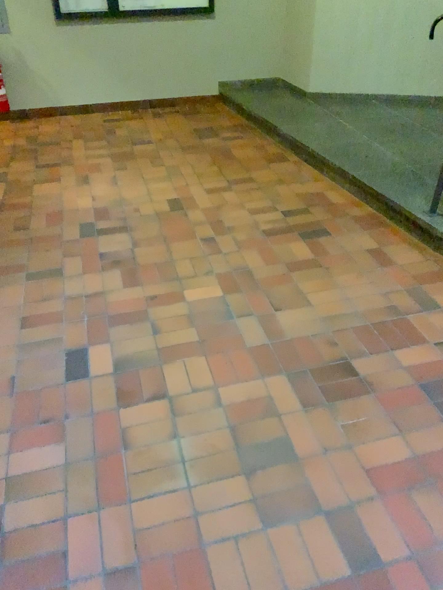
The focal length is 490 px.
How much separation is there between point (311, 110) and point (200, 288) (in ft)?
9.35

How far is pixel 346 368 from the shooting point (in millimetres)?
2131

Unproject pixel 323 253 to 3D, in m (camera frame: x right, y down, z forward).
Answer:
(0.60, -0.21, 2.89)

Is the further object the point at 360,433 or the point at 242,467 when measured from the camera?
the point at 360,433

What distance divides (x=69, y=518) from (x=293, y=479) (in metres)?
0.75

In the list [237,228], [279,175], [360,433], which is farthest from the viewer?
[279,175]

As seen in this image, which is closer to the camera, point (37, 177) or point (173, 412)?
point (173, 412)

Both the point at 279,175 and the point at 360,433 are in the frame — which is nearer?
the point at 360,433

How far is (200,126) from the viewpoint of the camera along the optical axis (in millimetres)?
4789

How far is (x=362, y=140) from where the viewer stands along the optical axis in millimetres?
3998

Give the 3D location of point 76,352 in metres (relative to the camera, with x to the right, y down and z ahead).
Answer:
(-0.66, 0.29, 2.23)

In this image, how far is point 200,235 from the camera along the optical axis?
309cm

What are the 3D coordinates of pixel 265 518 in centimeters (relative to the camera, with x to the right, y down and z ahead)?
(14, 74, 158)

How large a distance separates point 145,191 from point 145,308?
141 centimetres

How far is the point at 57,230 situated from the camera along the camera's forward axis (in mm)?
3150

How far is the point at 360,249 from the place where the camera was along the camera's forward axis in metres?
2.93

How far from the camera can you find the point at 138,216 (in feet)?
10.8

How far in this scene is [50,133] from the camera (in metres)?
4.72

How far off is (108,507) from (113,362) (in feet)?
2.28

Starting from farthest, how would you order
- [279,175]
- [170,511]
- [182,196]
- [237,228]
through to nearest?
[279,175] > [182,196] > [237,228] > [170,511]

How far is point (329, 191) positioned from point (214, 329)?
5.62 ft

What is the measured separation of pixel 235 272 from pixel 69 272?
3.07ft

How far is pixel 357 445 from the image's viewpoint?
1.81 m
